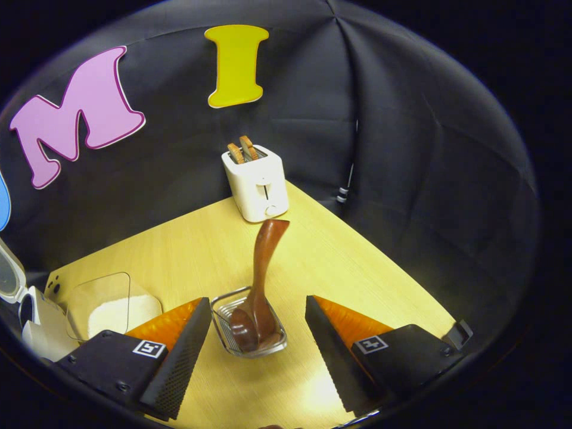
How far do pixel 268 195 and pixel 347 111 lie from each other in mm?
429

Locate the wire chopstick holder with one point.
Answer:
(249, 330)

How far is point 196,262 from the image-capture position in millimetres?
391

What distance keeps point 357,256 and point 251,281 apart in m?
0.223

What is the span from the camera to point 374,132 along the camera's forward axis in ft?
1.674

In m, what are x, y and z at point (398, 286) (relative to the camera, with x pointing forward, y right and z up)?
(0.297, 0.227, -0.151)

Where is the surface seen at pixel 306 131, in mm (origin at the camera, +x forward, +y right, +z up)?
(540, 74, 291)

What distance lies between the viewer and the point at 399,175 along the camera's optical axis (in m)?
0.523

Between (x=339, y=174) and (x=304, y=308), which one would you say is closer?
(x=304, y=308)

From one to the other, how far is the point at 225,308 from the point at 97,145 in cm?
47.3

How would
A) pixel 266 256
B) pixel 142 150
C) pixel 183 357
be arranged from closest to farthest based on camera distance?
pixel 183 357, pixel 266 256, pixel 142 150

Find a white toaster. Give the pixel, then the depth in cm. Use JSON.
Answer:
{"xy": [255, 182], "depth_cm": 40.1}

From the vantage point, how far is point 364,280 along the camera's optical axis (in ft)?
1.058

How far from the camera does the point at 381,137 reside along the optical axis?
0.504 metres

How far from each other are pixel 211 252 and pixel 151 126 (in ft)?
1.243

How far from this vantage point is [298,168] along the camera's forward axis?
0.624 metres

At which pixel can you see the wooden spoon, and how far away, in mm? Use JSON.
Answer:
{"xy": [261, 274], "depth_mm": 197}

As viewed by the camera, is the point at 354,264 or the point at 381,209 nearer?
the point at 354,264

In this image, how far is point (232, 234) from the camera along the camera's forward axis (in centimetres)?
46.2

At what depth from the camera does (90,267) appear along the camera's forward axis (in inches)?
13.76

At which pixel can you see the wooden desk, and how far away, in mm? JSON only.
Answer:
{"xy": [201, 250], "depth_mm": 422}
